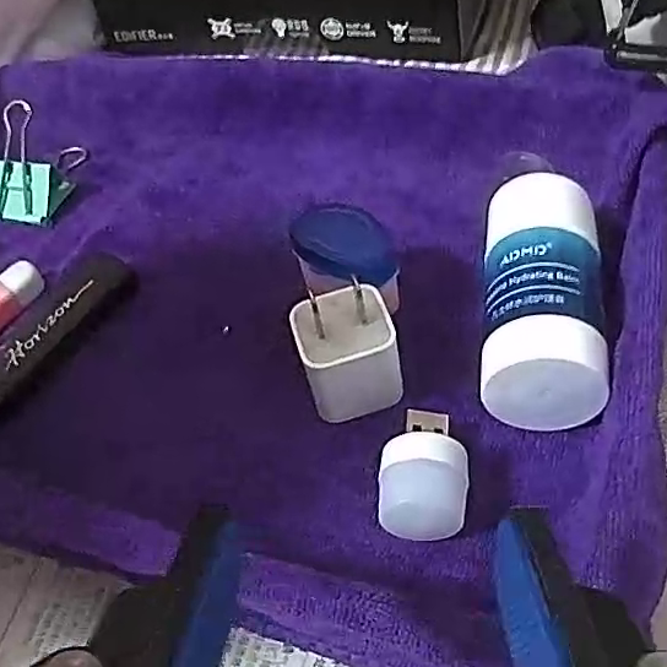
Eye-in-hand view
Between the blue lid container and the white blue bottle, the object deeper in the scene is the blue lid container.
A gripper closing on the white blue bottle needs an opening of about 33 mm.
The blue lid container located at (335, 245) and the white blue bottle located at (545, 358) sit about 74 mm from each other.
